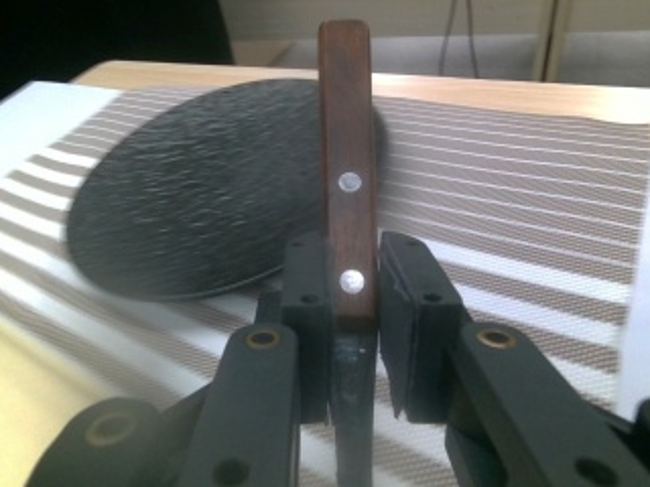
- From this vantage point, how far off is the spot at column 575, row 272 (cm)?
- About 19.8 cm from the camera.
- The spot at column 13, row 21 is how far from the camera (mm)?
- Roughly 740 mm.
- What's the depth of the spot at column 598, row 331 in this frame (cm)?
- The spot at column 598, row 331 sits about 17.8 cm away.
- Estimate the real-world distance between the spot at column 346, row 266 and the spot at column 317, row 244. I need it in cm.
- Roughly 1.1 cm in a straight line.
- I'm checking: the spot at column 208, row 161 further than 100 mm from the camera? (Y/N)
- Y
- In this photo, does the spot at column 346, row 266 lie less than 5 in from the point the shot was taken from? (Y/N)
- Y
